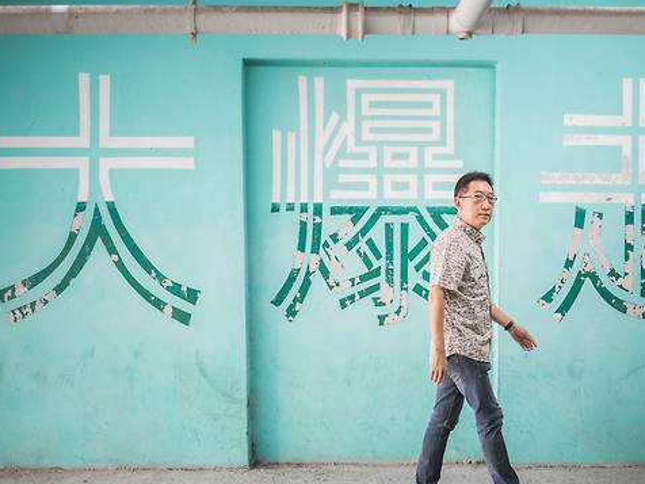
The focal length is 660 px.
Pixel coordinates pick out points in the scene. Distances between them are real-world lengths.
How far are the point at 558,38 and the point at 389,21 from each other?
60.8 inches

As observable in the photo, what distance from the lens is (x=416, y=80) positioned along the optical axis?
4252 millimetres

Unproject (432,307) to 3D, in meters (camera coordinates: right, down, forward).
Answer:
(0.55, 0.32, 3.27)

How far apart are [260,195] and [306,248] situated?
451 millimetres

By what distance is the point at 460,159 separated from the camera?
4270 millimetres

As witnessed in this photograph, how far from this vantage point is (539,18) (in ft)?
10.3

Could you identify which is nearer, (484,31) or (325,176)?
(484,31)

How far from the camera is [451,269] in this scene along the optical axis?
3.29 metres

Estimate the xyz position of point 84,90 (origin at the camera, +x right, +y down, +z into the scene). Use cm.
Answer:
(-148, -95, 427)

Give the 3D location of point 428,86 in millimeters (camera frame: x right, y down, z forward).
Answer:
(687, -1005, 4254)

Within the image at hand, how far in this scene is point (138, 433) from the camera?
4.29 metres

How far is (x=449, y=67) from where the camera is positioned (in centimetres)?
426

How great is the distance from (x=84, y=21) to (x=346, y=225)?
1.90 meters

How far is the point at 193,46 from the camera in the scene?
4196 millimetres

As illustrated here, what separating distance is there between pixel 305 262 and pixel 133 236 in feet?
3.58

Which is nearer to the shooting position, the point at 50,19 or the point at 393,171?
the point at 50,19

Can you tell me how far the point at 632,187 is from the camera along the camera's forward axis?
413cm

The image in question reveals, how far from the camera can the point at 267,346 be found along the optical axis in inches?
171

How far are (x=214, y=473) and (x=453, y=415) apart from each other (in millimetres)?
1635

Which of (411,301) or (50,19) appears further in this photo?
(411,301)

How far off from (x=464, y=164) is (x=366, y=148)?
644 mm
